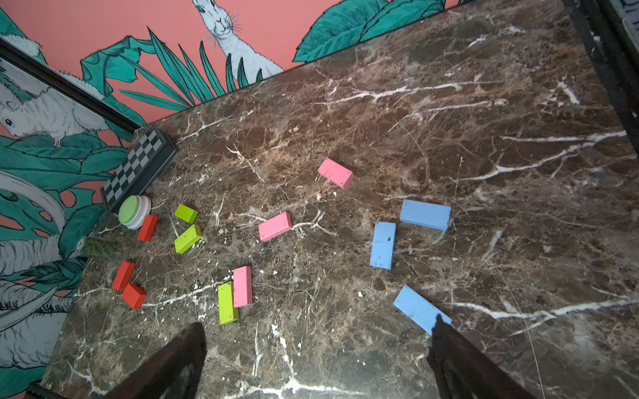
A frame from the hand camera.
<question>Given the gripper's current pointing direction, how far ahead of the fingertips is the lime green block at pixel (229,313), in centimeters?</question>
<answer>approx. 19.6 centimeters</answer>
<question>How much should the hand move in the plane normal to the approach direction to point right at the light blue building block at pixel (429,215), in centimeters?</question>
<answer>15.1 centimeters right / 6.0 centimeters down</answer>
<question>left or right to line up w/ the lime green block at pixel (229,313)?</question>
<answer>left</answer>
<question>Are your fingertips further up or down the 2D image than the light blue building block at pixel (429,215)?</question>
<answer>down</answer>
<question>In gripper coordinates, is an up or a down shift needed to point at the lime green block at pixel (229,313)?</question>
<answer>down</answer>
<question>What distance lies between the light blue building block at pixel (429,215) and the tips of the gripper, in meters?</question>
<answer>approx. 0.261 meters</answer>
